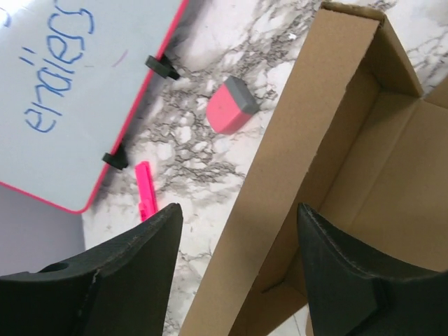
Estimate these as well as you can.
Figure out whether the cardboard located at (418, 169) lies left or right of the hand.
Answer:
Easy: right.
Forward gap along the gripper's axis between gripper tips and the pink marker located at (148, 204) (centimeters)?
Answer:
14.2 cm from the fingertips.
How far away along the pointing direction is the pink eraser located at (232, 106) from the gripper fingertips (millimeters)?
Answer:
164 mm ahead.
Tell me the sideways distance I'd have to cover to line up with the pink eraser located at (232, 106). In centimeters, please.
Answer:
It comes to 1.2 cm to the left.
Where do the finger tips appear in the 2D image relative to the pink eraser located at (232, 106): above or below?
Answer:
In the 2D image, the finger tips are below the pink eraser located at (232, 106).
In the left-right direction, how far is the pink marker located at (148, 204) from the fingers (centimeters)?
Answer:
Roughly 12.9 cm to the left.
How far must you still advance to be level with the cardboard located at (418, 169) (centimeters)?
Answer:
Close to 6.3 cm.
